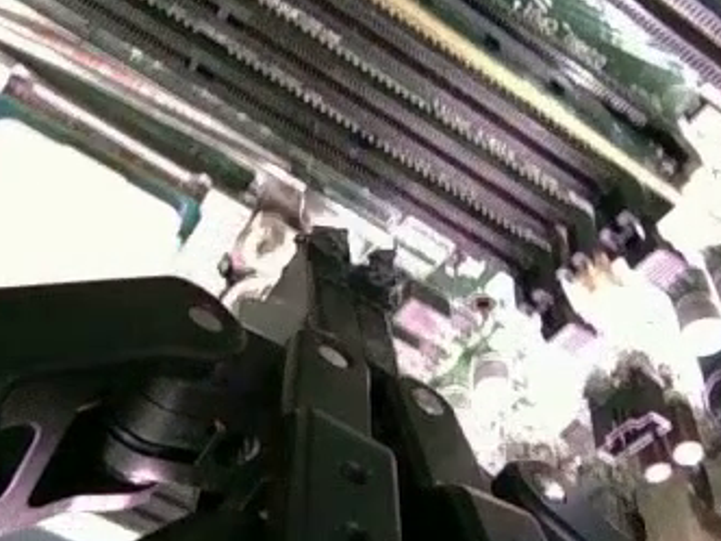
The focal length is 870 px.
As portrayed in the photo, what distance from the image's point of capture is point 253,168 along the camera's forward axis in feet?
0.521

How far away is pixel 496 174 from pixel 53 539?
0.514 ft

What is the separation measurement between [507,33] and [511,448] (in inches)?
3.90

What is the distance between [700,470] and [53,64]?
0.159 m

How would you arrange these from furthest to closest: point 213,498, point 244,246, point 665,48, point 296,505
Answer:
point 244,246 > point 665,48 > point 213,498 > point 296,505

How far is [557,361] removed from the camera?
0.185 meters

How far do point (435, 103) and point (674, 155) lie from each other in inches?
1.50

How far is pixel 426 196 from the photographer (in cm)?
16.0

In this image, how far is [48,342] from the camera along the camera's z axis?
3.55 inches

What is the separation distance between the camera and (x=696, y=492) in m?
0.195

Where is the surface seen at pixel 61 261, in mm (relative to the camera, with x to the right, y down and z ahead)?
(-59, -2, 167)

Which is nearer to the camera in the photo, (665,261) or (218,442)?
(218,442)

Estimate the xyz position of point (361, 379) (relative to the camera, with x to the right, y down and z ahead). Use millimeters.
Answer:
(0, 15, 118)

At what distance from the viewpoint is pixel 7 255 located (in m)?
0.167

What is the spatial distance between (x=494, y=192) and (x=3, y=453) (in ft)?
0.324

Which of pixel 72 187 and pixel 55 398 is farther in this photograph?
pixel 72 187

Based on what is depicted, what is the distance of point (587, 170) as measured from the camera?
0.153 metres

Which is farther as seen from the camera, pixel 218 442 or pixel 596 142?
pixel 596 142

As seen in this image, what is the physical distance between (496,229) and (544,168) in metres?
0.015

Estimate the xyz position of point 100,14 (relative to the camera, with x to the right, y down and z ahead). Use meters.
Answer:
(-0.043, -0.042, 0.141)

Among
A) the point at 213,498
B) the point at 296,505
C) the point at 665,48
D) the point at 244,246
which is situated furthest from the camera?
the point at 244,246

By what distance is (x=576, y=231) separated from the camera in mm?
158

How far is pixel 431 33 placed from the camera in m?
0.141
